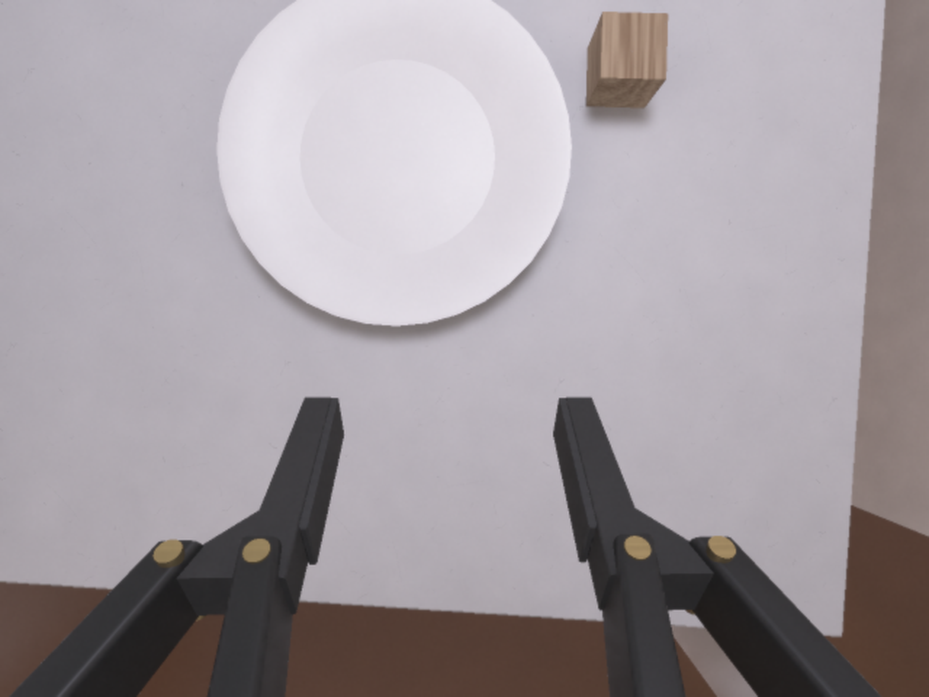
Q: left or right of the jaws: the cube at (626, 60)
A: right
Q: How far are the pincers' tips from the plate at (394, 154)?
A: roughly 29.9 cm
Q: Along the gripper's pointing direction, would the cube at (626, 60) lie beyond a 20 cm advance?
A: yes
